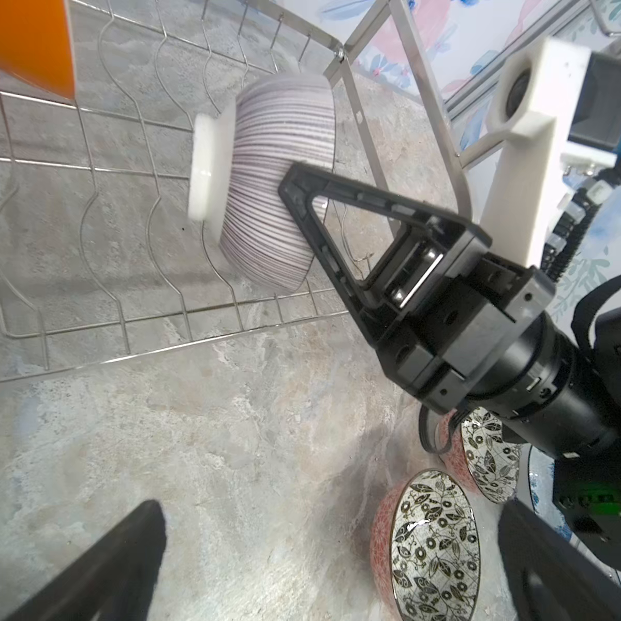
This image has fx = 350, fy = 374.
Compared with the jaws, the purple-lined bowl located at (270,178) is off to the left.
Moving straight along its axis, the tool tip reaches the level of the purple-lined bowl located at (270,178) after 10 cm.
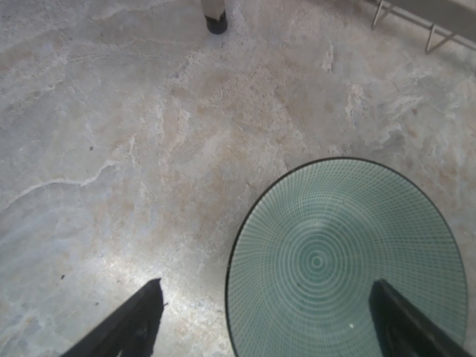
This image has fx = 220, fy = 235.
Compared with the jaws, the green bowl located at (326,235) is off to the right.
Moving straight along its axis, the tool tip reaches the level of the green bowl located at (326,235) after 5 cm.
